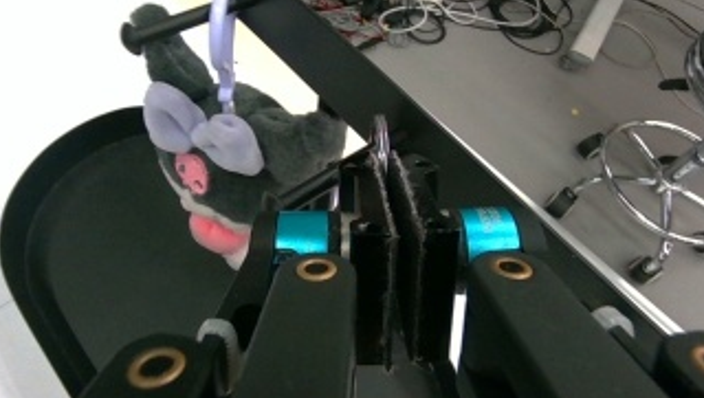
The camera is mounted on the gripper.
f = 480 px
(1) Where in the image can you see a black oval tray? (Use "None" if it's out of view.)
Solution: [89, 264]
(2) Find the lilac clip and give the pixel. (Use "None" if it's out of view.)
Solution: [223, 34]
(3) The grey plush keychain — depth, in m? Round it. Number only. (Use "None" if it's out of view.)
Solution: 0.18
